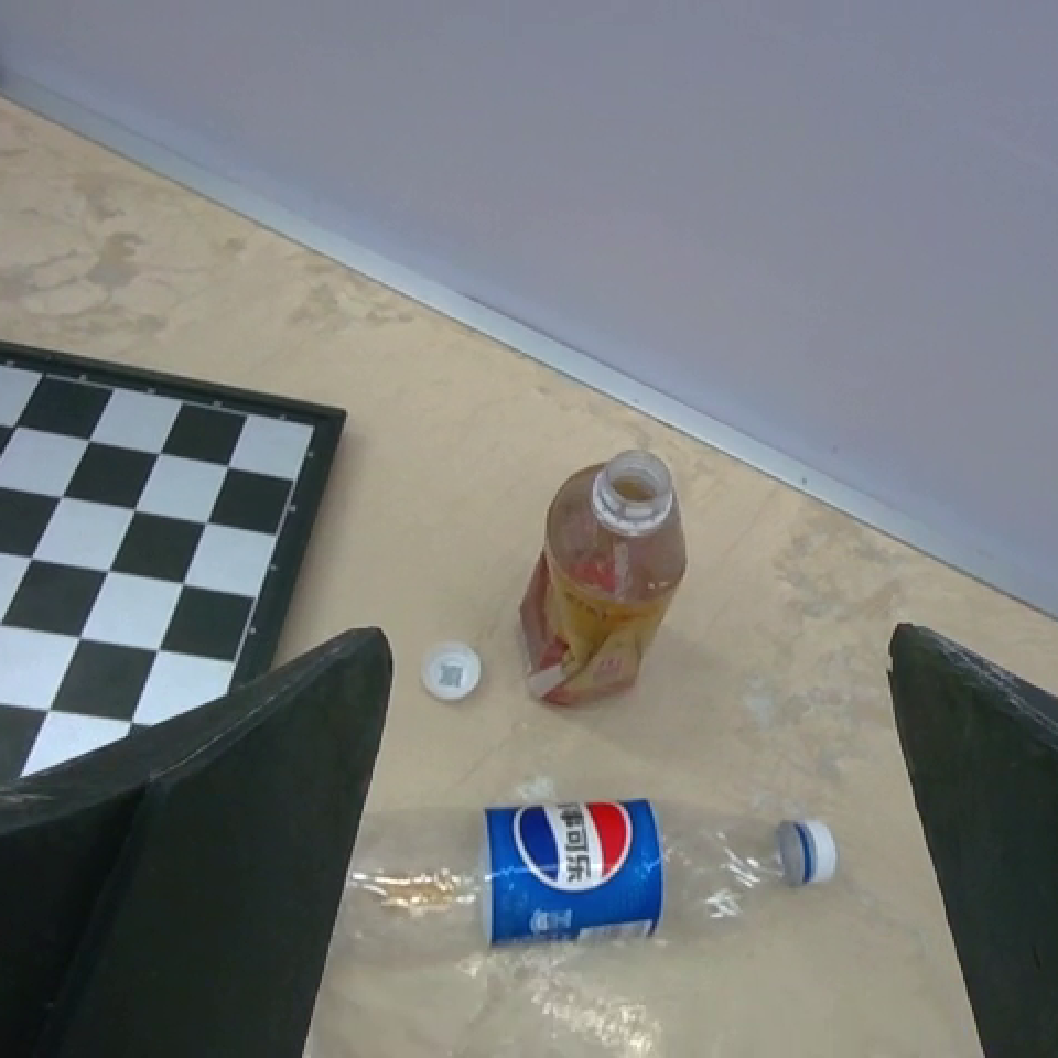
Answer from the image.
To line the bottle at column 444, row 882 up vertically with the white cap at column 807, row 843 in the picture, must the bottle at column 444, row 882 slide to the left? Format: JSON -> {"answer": "no"}
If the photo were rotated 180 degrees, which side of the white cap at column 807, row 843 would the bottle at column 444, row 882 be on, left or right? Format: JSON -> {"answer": "right"}
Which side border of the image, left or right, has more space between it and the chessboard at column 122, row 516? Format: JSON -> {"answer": "right"}
